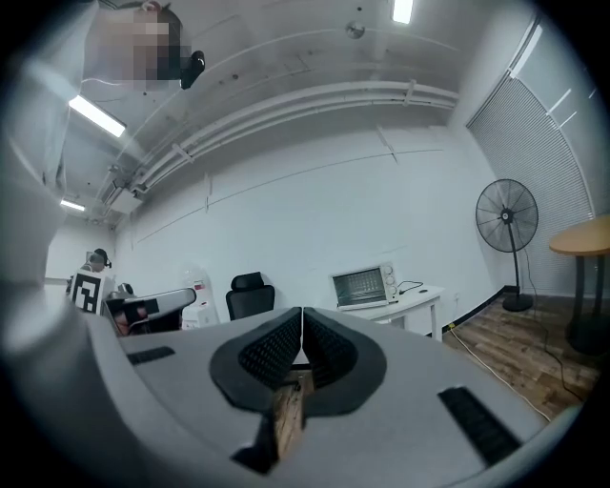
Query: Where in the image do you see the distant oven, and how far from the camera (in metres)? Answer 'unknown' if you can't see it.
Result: [362, 283], 1.1 m
